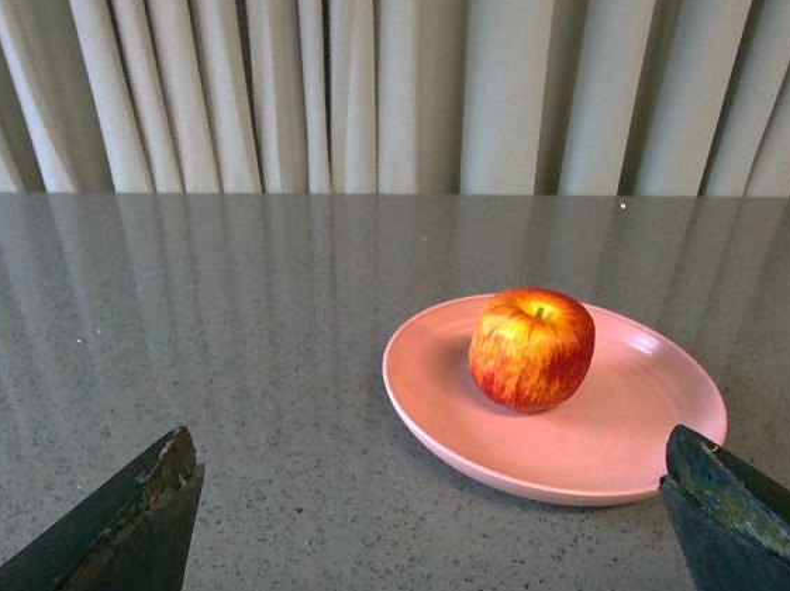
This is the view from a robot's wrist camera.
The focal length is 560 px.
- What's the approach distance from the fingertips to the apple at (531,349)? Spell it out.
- Eighteen centimetres
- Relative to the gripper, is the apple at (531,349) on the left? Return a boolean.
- False
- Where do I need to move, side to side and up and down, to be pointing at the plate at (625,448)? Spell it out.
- Thirteen centimetres right and fifteen centimetres down
